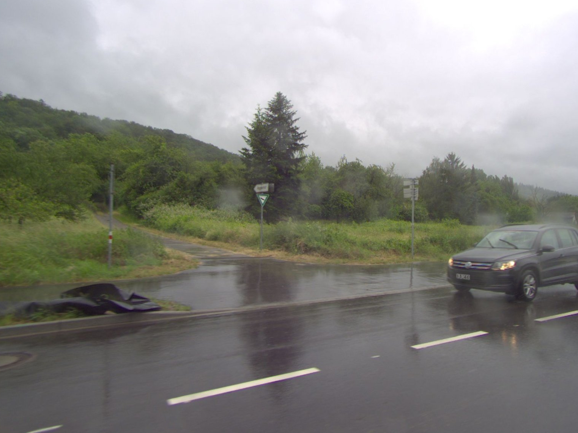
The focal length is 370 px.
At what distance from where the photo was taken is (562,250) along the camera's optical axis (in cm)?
854

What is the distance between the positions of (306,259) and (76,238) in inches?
294

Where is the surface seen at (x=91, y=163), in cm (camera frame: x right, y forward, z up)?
(-3078, 5981, 792)

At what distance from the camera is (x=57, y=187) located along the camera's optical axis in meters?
27.3

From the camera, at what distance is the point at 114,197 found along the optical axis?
2361 inches

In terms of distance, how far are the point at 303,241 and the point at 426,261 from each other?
6296 mm

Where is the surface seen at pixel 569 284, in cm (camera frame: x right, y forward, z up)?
(717, 923, -166)

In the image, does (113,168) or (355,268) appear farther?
(113,168)

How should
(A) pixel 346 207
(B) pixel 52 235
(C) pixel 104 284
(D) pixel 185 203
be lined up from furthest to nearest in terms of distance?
(A) pixel 346 207 > (D) pixel 185 203 > (B) pixel 52 235 > (C) pixel 104 284

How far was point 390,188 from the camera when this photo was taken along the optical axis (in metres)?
77.0

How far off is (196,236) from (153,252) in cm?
1133

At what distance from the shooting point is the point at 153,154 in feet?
156

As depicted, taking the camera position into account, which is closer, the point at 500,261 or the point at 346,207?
the point at 500,261

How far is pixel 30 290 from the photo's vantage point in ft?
29.0

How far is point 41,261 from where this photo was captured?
9721 millimetres

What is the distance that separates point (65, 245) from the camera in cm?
1063

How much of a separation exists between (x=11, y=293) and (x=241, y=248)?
9.33 metres

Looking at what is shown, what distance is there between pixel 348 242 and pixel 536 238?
8.61m

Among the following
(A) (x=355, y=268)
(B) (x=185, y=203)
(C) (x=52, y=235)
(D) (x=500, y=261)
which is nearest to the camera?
(D) (x=500, y=261)

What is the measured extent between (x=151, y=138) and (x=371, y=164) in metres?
38.0

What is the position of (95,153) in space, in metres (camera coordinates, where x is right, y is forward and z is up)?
(-36.00, 71.52, 11.34)

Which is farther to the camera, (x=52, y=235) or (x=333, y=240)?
(x=333, y=240)

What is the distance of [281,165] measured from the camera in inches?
1878
